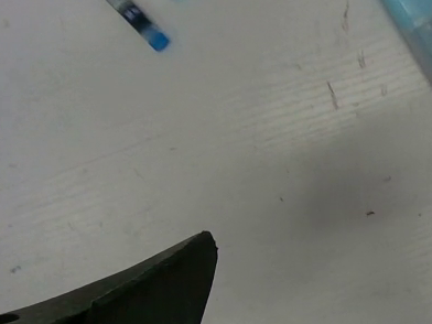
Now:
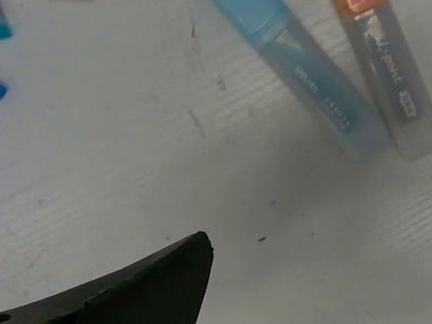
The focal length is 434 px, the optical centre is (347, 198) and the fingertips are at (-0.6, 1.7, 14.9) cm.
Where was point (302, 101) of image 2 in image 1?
out of view
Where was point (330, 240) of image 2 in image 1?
out of view
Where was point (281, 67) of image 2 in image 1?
[422, 53]
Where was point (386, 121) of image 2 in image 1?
out of view
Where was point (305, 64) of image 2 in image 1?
out of view
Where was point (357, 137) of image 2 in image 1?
out of view
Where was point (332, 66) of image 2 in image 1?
out of view
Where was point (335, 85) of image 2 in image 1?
out of view
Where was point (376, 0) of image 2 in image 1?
out of view
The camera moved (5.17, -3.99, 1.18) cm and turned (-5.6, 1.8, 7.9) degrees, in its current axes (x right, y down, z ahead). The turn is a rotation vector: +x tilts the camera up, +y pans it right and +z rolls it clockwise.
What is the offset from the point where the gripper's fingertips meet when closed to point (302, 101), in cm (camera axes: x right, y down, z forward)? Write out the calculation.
Same point in image 1: out of view, so can't triangulate
Estimated depth ≈ 21.2 cm
Right of the camera = (x - centre x) · depth / focal length = (302 - 347) · 21.2 / 434 = -2.2 cm
Down from the camera = (y - centre y) · depth / focal length = (101 - 198) · 21.2 / 434 = -4.7 cm
Offset = (right, down, depth) - fingertips = (-2.2, -4.7, 21.2) - (-0.6, 1.7, 14.9) = (-1.6, -6.4, 6.3) cm
Would closing now pinch that exact spot? no
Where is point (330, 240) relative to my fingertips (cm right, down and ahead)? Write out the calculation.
Same point in image 1: out of view, so can't triangulate
Estimated depth ≈ 23.9 cm
Right of the camera = (x - centre x) · depth / focal length = (330 - 347) · 23.9 / 434 = -0.9 cm
Down from the camera = (y - centre y) · depth / focal length = (240 - 198) · 23.9 / 434 = 2.3 cm
Offset = (right, down, depth) - fingertips = (-0.9, 2.3, 23.9) - (-0.6, 1.7, 14.9) = (-0.3, 0.6, 9.0) cm
Would closing now pinch that exact spot? no
